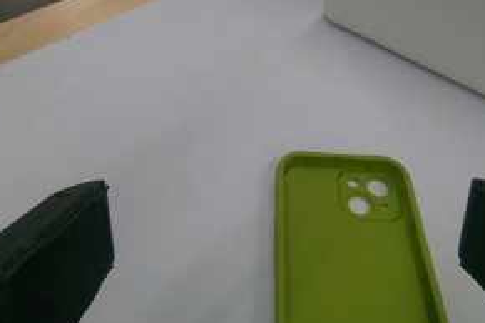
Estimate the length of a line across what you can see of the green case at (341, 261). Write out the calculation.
Real size ≈ 7.5 cm
Edge pixels: (276, 261), (430, 261)
Size in the image = 430 - 276 = 154 px
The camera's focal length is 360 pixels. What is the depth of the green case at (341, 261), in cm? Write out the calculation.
Distance from the camera = focal length × real size / size in the image = 360 × 7.5 / 154 = 17.5 cm
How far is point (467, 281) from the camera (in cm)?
18.2
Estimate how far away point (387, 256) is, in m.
0.185
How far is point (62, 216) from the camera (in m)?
0.072
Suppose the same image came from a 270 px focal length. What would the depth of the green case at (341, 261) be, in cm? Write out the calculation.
Distance from the camera = focal length × real size / size in the image = 270 × 7.5 / 154 = 13.1 cm
